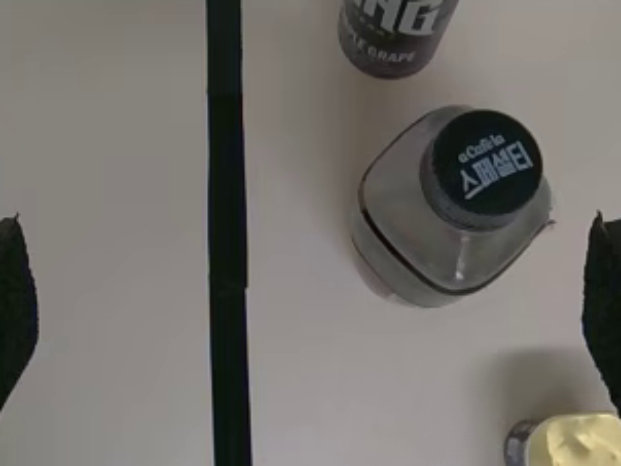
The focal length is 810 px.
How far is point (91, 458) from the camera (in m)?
0.387
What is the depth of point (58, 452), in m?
0.386
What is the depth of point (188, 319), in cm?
40.9
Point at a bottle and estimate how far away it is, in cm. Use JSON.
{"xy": [455, 200], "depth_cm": 26.8}
